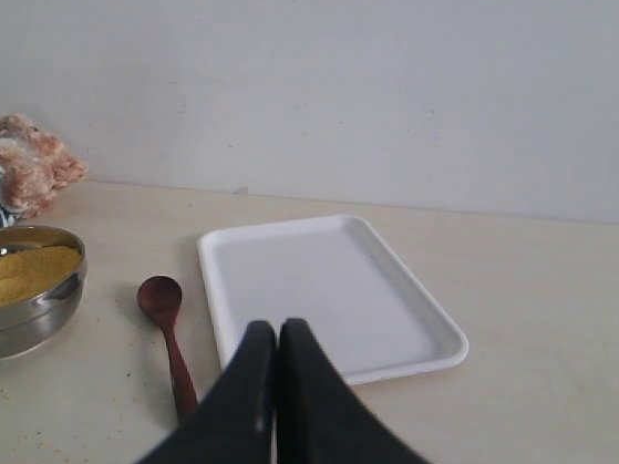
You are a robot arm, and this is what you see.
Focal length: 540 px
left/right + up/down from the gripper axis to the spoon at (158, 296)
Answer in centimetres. Move 10.8 cm left and 17.5 cm down.
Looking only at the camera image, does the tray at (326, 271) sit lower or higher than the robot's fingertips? The tray at (326, 271) is higher in the camera image.
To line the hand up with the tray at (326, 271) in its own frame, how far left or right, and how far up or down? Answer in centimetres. Go 5.1 cm right and 18.0 cm down.
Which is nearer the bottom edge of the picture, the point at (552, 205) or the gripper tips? The gripper tips are nearer the bottom of the picture than the point at (552, 205).
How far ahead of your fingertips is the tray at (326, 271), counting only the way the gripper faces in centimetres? 40.1 cm in the pointing direction.
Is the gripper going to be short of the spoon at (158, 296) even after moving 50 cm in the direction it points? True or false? False
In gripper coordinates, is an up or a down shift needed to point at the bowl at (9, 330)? It's down.
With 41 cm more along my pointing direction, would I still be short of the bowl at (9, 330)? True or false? False
